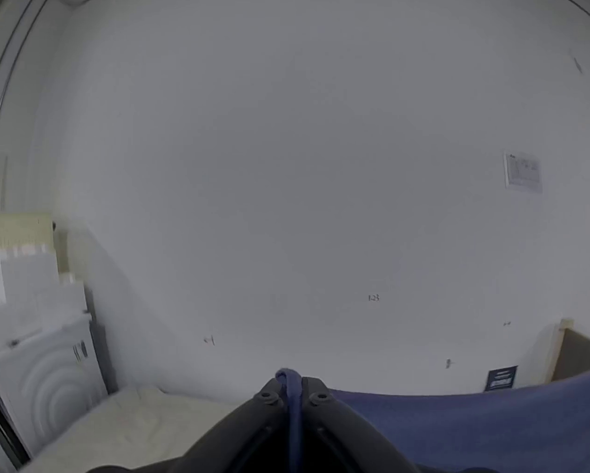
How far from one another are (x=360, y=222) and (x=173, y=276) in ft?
2.458

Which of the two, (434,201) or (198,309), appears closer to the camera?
(434,201)

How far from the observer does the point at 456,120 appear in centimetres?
83.4

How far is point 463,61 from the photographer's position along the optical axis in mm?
814

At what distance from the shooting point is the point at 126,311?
1.024m

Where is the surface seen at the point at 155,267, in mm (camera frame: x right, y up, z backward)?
(-583, -119, -995)

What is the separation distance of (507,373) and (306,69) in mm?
1529

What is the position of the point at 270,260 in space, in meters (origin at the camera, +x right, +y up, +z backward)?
(-0.089, -0.084, -0.932)

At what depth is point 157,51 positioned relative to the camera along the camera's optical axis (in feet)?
3.183

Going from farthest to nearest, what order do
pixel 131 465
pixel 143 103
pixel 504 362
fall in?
pixel 143 103
pixel 504 362
pixel 131 465

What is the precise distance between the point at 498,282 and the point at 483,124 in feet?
2.057

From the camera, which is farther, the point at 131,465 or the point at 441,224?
the point at 441,224

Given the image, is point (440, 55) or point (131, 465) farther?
point (440, 55)

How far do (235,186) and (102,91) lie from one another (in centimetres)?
100.1

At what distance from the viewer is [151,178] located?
985 mm

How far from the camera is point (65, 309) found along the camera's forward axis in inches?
32.86

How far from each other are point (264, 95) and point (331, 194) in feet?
1.496

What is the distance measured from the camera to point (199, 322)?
974 mm

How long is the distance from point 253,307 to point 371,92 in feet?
2.994

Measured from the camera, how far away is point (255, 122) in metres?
0.924

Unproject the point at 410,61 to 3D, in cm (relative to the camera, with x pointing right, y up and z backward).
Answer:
(45.1, 70.6, -84.5)

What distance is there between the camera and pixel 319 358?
915 mm

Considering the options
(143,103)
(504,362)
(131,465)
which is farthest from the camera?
(143,103)
